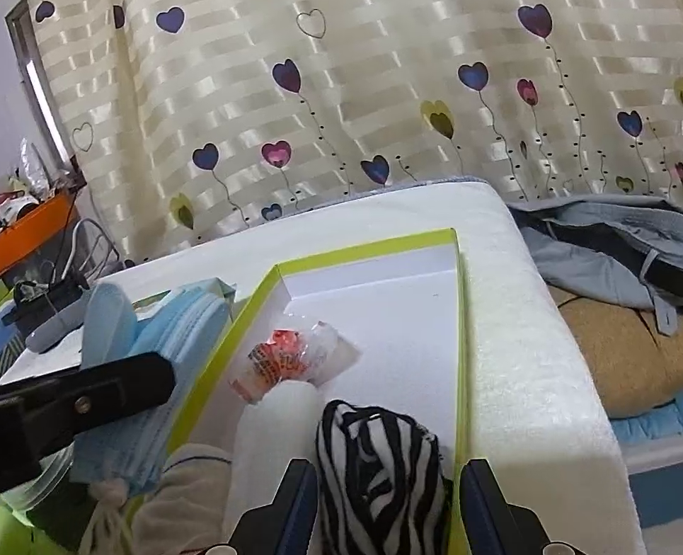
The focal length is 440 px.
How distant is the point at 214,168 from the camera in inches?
29.04

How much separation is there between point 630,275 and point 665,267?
5.8 centimetres

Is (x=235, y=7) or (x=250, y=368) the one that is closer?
(x=250, y=368)

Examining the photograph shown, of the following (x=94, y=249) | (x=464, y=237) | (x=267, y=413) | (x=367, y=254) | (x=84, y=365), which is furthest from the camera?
(x=94, y=249)

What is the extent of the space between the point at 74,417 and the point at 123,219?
28.33 inches

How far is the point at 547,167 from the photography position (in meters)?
0.704

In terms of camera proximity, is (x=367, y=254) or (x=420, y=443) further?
(x=367, y=254)

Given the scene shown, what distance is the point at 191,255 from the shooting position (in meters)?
0.612

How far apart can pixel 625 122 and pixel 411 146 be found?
0.377m

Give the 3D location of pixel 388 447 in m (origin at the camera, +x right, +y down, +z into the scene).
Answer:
(0.015, 0.056, 0.136)

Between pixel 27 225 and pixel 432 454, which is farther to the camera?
pixel 27 225

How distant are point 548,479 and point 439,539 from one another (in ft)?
0.204

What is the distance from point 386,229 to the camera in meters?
0.449

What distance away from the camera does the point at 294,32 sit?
24.19 inches

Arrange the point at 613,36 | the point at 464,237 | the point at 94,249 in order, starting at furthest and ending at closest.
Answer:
the point at 94,249 → the point at 613,36 → the point at 464,237

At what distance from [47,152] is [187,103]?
1.575 ft

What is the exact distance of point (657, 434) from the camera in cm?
45.2

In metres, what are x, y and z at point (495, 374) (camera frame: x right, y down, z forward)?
(0.083, 0.050, 0.219)

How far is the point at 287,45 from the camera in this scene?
0.652 metres

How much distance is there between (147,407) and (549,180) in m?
0.762

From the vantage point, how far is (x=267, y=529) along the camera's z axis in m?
0.081

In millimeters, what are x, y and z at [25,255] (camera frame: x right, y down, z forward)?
(-694, -87, 776)

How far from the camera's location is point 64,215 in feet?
2.854
